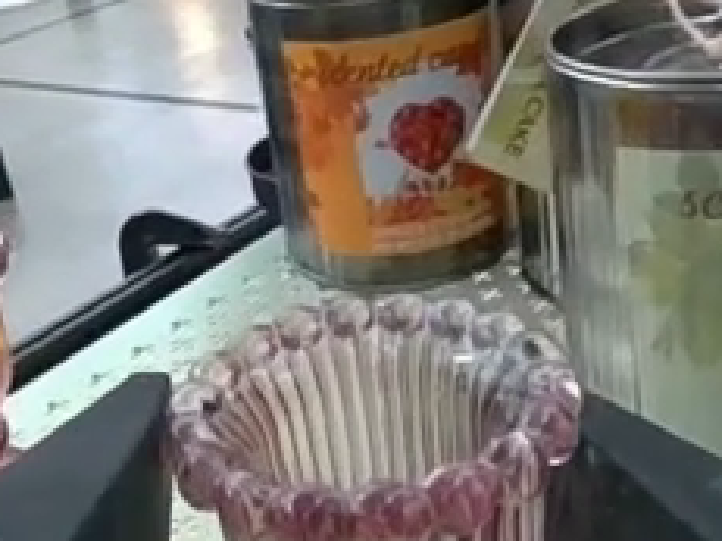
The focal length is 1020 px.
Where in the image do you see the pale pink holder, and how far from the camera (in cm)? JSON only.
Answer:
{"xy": [386, 508], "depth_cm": 8.7}

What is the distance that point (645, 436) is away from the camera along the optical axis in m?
0.092

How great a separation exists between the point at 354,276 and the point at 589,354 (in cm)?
11.8

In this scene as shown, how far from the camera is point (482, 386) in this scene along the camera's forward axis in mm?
107

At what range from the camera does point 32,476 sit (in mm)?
77

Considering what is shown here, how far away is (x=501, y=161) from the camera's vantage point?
253 mm

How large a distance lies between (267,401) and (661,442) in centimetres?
4.2

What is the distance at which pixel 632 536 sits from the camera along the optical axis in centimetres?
8.3

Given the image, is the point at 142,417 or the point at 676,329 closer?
the point at 142,417

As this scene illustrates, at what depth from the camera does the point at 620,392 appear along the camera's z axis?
0.216 m

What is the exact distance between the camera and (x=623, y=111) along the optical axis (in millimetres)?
184

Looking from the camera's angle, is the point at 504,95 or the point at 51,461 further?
the point at 504,95

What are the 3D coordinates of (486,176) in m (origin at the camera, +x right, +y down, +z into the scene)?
(0.037, -0.028, 0.309)

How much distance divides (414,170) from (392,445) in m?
0.192

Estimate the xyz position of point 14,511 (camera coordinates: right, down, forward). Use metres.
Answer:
(-0.025, 0.017, 0.070)

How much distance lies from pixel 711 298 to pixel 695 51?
5.0 centimetres

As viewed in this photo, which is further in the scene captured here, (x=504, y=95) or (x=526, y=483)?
(x=504, y=95)

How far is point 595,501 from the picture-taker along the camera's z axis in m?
0.089
